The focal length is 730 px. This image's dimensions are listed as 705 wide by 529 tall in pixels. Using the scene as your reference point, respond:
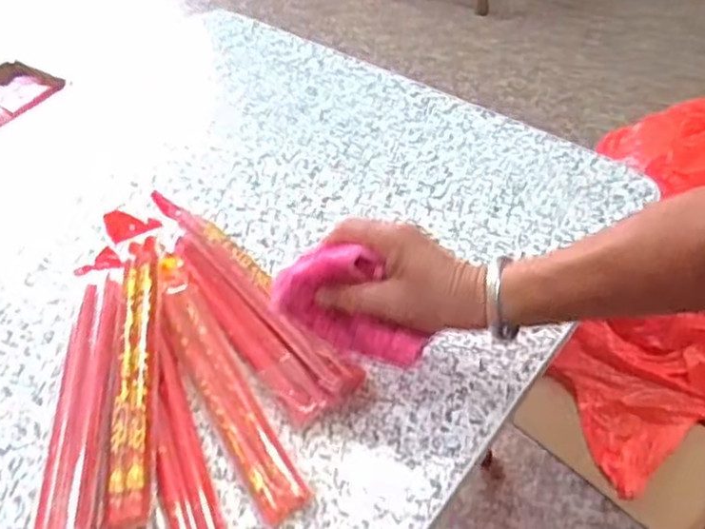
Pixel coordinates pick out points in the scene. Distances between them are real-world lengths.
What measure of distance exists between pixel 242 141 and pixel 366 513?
1.511ft

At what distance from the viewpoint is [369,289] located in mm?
518

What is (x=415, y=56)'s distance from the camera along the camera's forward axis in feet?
6.21

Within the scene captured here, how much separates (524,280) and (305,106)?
0.46 metres

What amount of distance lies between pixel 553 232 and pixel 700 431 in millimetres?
372

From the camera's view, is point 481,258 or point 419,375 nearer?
point 419,375

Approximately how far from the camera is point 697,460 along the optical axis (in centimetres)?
86.4

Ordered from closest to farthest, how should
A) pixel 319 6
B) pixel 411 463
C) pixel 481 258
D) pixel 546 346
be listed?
pixel 411 463 < pixel 546 346 < pixel 481 258 < pixel 319 6

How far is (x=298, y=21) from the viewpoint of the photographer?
2089 millimetres

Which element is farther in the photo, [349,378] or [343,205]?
[343,205]

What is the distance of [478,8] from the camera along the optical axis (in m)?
1.95

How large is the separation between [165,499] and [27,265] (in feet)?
1.03

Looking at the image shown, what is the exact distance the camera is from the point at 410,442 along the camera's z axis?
57.3cm

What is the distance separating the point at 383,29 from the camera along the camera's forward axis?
6.481ft

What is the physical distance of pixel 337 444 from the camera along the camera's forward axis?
579mm

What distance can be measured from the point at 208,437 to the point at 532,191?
0.40m

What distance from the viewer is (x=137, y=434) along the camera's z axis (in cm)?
56.8

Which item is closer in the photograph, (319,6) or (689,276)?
(689,276)

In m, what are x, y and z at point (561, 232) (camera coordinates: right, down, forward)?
(0.207, -0.032, 0.710)

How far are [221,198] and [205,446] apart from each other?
0.29m

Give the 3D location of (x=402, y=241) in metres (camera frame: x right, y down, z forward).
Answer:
(0.036, -0.017, 0.520)

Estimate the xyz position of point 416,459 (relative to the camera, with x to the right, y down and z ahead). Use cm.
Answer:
(5.0, 15.1, 56.4)

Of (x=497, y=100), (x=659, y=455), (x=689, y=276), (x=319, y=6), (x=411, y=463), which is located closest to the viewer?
(x=689, y=276)
